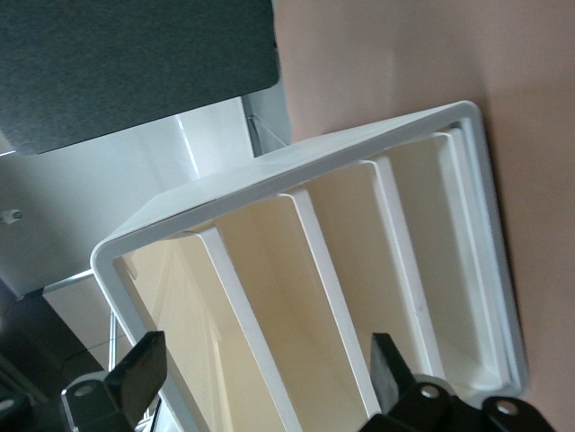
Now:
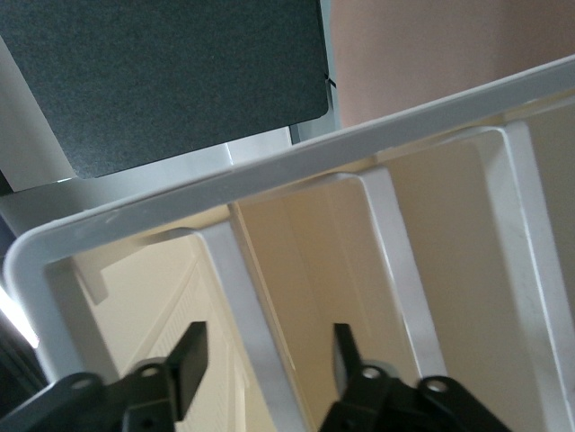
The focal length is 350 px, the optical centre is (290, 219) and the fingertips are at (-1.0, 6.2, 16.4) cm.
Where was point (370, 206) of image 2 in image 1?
[298, 214]
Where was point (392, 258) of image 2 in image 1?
[314, 249]
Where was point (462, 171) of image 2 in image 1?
[358, 180]
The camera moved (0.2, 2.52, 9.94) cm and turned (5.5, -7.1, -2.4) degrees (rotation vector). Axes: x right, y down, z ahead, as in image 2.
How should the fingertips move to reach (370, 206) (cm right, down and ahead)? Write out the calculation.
Same point in image 1: (298, 214)
Lens distortion: small
Without the rotation = (298, 214) rotated by (-5.5, 7.1, 2.4) degrees = (341, 249)
Disparity in y = 249 - 206 = 43 px
Pixels from centre = 249 - 219 = 30 px
Depth = (focal length * move down - pixels from centre * move ahead) / disparity = (350 * 2.52 - 30 * 9.94) / 43 = (882 - 298.2) / 43 = 583.8 / 43 = 13.6 cm
Right of the camera = (x - centre x) * depth / focal length = (370 - 290) * 13.6 / 350 = 3.1 cm
Down from the camera = (y - centre y) * depth / focal length = (206 - 219) * 13.6 / 350 = -0.5 cm
Offset = (right, down, depth) - fingertips = (3.1, -0.5, 13.6) - (-1.0, 6.2, 16.4) = (4.1, -6.7, -2.8) cm
Would closing now pinch that exact spot? no
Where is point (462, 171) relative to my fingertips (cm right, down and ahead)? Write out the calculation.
Same point in image 1: (358, 180)
Lens distortion: small
Without the rotation = (358, 180) rotated by (-5.5, 7.1, 2.4) degrees = (405, 217)
Disparity in x = 405 - 462 = -57 px
Pixels from centre = 405 - 290 = 115 px
Depth = (focal length * move right - pixels from centre * move ahead) / disparity = (350 * 0.2 - 115 * 9.94) / (-57) = (70 - 1143.1) / (-57) = -1073.1 / (-57) = 18.8 cm
Right of the camera = (x - centre x) * depth / focal length = (462 - 290) * 18.8 / 350 = 9.2 cm
Down from the camera = (y - centre y) * depth / focal length = (171 - 219) * 18.8 / 350 = -2.6 cm
Offset = (right, down, depth) - fingertips = (9.2, -2.6, 18.8) - (-1.0, 6.2, 16.4) = (10.2, -8.8, 2.4) cm
Would closing now pinch that exact spot? no
